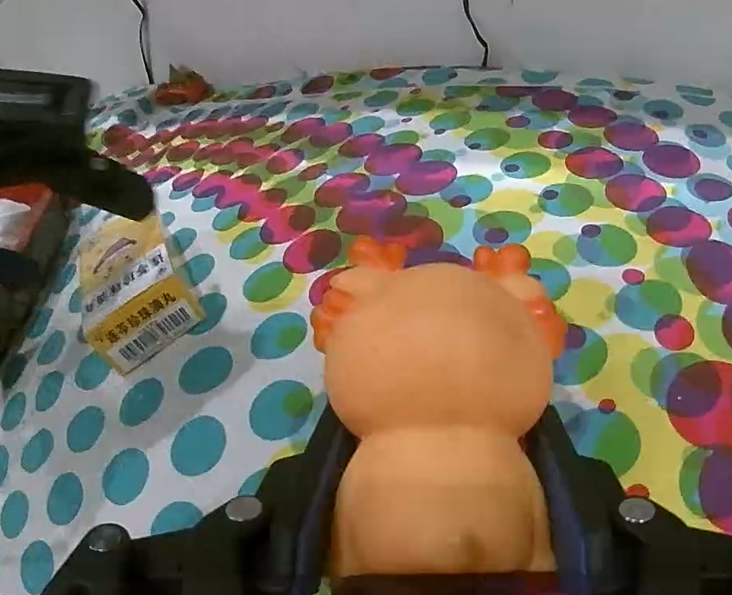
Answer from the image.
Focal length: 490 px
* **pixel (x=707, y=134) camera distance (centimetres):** 20.3
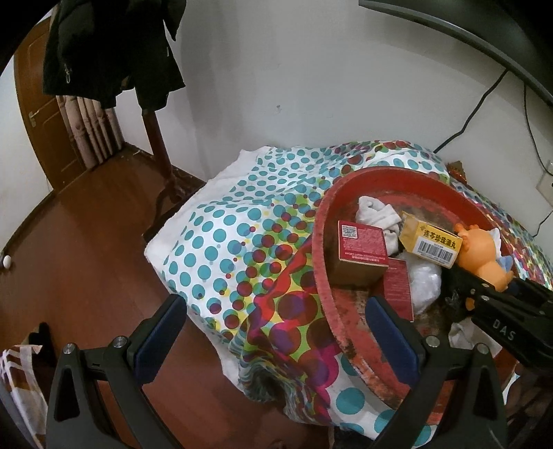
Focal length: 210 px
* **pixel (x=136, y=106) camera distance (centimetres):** 115.8
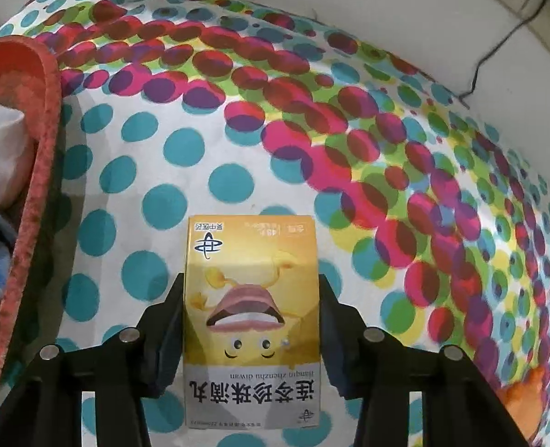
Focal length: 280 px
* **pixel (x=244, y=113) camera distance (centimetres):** 16.4
